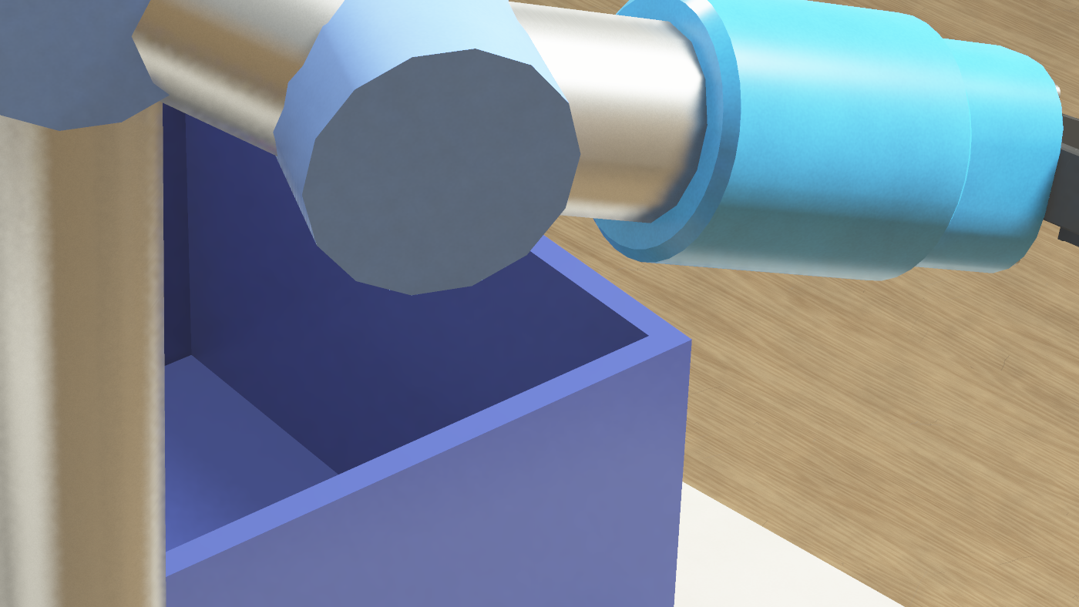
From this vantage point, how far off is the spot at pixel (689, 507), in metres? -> 1.48
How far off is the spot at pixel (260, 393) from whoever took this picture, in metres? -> 1.51
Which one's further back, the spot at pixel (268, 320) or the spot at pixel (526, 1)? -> spot at pixel (526, 1)
